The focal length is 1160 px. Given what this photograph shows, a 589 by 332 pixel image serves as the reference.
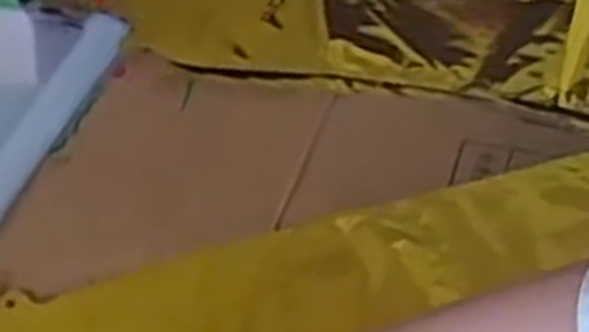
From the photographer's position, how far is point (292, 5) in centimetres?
73.8

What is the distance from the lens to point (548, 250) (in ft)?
1.895

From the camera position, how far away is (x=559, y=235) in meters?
0.582

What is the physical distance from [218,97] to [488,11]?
0.586ft

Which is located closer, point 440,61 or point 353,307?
point 353,307

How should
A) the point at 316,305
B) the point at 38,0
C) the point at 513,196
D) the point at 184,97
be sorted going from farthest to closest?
1. the point at 38,0
2. the point at 184,97
3. the point at 513,196
4. the point at 316,305

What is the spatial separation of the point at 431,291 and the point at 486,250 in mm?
38

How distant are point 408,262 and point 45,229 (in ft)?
0.610

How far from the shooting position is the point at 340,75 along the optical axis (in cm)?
67.5

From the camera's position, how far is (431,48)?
0.706 metres

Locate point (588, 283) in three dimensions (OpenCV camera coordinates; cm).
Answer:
(7.8, 3.1, 30.9)

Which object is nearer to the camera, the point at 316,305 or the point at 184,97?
the point at 316,305

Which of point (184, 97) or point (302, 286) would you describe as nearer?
point (302, 286)

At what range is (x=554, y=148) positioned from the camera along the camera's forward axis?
61.9 cm

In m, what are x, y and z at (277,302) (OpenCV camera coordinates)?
(-0.008, 0.063, 0.539)

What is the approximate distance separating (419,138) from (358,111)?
0.041 m

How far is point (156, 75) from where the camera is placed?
68.5cm

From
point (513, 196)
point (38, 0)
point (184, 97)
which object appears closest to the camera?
point (513, 196)

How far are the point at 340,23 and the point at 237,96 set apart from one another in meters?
0.094

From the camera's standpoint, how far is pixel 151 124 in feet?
2.150

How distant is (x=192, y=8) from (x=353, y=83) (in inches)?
5.11

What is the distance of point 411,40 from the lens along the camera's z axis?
2.322 ft

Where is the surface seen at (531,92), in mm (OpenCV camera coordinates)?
(134, -41, 653)
